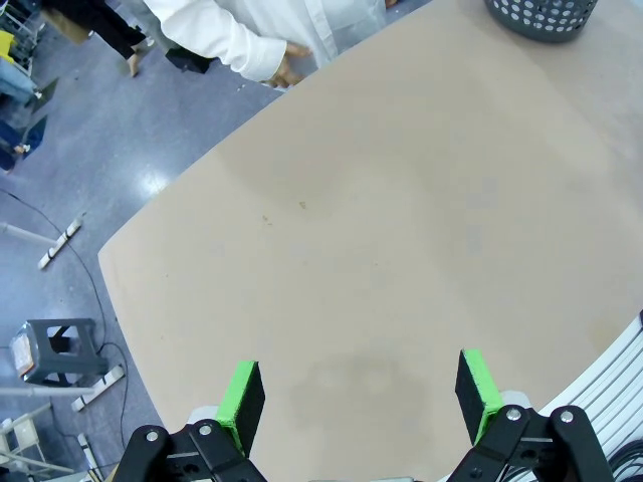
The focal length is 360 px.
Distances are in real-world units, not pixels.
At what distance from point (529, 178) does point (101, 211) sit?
2.107 meters

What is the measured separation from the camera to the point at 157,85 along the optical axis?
1.941 m

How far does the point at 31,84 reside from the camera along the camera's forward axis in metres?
2.391

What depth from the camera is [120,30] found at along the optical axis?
1764 millimetres

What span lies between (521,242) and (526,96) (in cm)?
22.3

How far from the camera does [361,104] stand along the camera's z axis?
1.663 ft

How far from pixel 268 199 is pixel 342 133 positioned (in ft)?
0.466

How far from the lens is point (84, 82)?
7.368 feet

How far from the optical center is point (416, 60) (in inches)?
19.68

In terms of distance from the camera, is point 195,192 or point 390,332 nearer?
point 390,332

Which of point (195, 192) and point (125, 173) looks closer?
point (195, 192)

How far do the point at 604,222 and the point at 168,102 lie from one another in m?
2.111

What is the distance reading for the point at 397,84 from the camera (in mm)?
499

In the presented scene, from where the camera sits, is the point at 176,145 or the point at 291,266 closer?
the point at 291,266

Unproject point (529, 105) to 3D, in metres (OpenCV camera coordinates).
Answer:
(0.302, -0.201, 0.435)

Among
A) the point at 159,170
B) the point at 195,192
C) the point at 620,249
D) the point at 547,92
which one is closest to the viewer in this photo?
the point at 620,249

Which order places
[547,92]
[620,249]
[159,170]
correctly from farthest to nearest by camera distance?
[159,170], [547,92], [620,249]

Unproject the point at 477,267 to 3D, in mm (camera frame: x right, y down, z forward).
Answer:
(191, 27, 412)

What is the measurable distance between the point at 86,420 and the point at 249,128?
1995 mm

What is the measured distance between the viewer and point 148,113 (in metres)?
1.904

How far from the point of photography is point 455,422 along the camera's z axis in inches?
14.81

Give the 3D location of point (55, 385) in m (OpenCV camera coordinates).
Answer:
(-1.383, 0.731, 1.442)

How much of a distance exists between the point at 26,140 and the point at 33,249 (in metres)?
1.203
